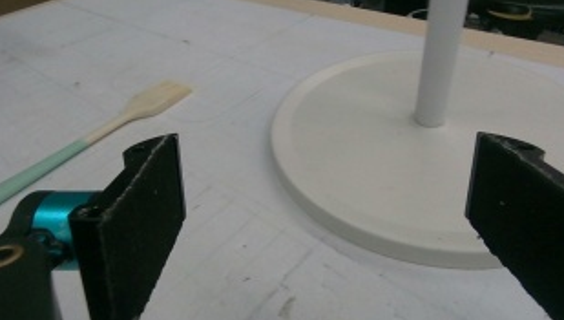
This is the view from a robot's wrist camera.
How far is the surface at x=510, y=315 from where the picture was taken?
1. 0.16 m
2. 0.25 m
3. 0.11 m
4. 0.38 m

1. 0.16 m

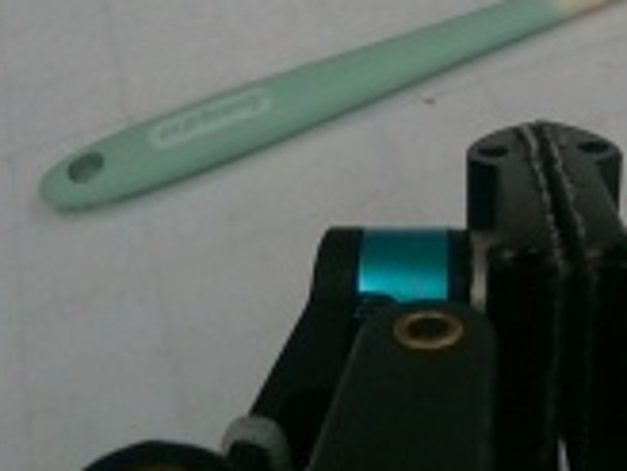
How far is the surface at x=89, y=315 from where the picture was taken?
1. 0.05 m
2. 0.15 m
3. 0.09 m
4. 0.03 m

2. 0.15 m

